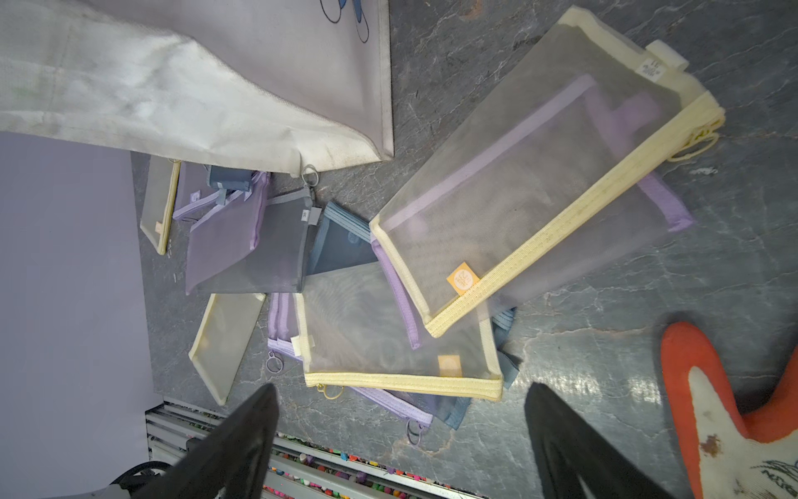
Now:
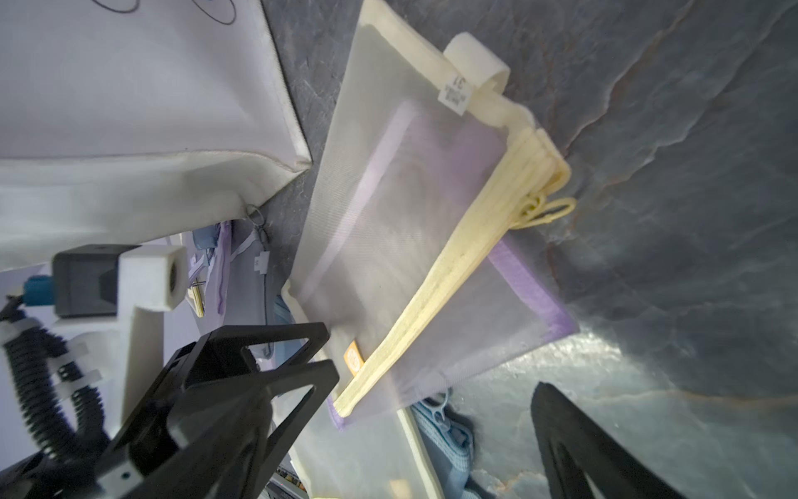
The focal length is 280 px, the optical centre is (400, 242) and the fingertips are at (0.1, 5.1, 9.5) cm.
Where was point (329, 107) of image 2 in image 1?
[424, 128]
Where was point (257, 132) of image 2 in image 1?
[368, 124]
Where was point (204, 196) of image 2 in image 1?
[282, 149]
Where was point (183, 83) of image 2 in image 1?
[341, 76]
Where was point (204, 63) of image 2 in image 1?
[352, 66]
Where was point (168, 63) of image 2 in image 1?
[338, 60]
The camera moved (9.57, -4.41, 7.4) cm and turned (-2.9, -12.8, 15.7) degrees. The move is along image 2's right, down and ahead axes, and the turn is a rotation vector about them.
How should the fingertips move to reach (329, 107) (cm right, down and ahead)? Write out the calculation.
Same point in image 1: (424, 128)
Lens distortion: small
With the camera's turn undone = (424, 128) rotated by (2.9, 12.8, -15.7) degrees = (453, 96)
Disparity in x = 453 - 329 = 124 px
Pixels from centre = 453 - 400 = 53 px
Depth = (focal length · move right - pixels from centre · move ahead) / disparity = (280 · 9.57 - 53 · 7.4) / 124 = (2679.6 - 392.2) / 124 = 2287.4 / 124 = 18.4 cm
Right of the camera ≈ -4.7 cm
Down from the camera ≈ -8.3 cm
From the fingertips = (right, down, depth) - fingertips = (-4.7, -8.3, 18.4) - (0.1, 5.1, 9.5) = (-4.8, -13.4, 8.9) cm
If I closed now, would that point be between the fingertips? no
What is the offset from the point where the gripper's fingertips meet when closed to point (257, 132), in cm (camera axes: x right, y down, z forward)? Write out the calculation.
Same point in image 1: (368, 124)
Lens distortion: small
With the camera's turn undone = (368, 124) rotated by (2.9, 12.8, -15.7) degrees = (397, 114)
Disparity in x = 397 - 257 = 140 px
Pixels from centre = 397 - 400 = -3 px
Depth = (focal length · move right - pixels from centre · move ahead) / disparity = (280 · 9.57 - (-3) · 7.4) / 140 = (2679.6 - (-22.2)) / 140 = 2701.8 / 140 = 19.3 cm
Right of the camera ≈ -9.8 cm
Down from the camera ≈ -7.1 cm
From the fingertips = (right, down, depth) - fingertips = (-9.8, -7.1, 19.3) - (0.1, 5.1, 9.5) = (-9.9, -12.2, 9.8) cm
If I closed now, would that point be between the fingertips? no
